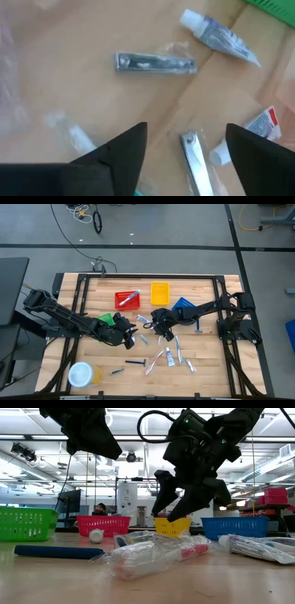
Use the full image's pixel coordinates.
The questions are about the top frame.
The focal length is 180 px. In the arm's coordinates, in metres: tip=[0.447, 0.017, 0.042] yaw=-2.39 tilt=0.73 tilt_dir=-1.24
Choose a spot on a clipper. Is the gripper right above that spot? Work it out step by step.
Clipper: at (191, 155)
Where the gripper would land: (165, 136)
Gap right in the picture ≈ 0.023 m
Gap up in the picture ≈ -0.016 m
Picture right, in the arm's axes = (cos(yaw), sin(yaw)) = (cos(-2.39), sin(-2.39)) = (-0.731, -0.683)
Picture up, in the arm's axes = (-sin(yaw), cos(yaw)) = (0.683, -0.731)
Move = gap right · picture right + gap up · picture up = 0.023 · (-0.731, -0.683) + (-0.016) · (0.683, -0.731) = (-0.028, -0.004) m
New position = tip + move = (0.447, 0.017) + (-0.028, -0.004) = (0.419, 0.013) m
Distance to move = √((-0.028)² + (-0.004)²) = 0.028 m
Lined up (within 0.02 m)? 0.028 ≥ 0.02, so no
